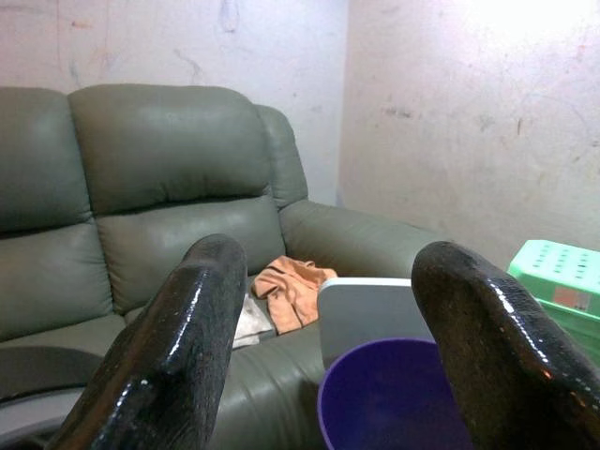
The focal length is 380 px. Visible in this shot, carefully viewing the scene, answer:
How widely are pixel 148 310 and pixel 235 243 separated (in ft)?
0.123

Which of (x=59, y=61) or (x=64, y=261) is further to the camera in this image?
(x=59, y=61)

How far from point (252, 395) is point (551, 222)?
93.7 centimetres

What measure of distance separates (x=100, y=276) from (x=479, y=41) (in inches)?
50.26

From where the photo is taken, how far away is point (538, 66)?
1.044 metres

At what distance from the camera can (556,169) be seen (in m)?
1.043

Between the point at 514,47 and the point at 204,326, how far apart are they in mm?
1307

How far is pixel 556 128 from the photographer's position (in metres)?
1.031

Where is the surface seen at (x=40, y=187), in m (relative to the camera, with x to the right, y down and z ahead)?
(-0.620, -0.084, 0.892)

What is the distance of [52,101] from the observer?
95.1cm

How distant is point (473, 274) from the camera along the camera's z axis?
77mm

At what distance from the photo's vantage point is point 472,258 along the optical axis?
0.084 meters

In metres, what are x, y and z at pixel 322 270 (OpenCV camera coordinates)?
(0.050, 0.126, 1.006)

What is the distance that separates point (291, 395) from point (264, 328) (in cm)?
20.6

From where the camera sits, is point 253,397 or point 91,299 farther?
point 91,299

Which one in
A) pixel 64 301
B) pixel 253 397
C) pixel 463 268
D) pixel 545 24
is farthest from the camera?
pixel 545 24

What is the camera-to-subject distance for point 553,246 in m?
0.945

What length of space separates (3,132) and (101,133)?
199 mm

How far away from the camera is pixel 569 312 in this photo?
0.785 meters

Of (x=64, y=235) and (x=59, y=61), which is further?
(x=59, y=61)

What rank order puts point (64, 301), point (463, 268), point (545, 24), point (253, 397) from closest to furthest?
point (463, 268) → point (253, 397) → point (64, 301) → point (545, 24)

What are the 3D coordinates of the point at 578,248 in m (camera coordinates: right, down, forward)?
(0.681, 0.065, 0.931)

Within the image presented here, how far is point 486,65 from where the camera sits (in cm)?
115.8
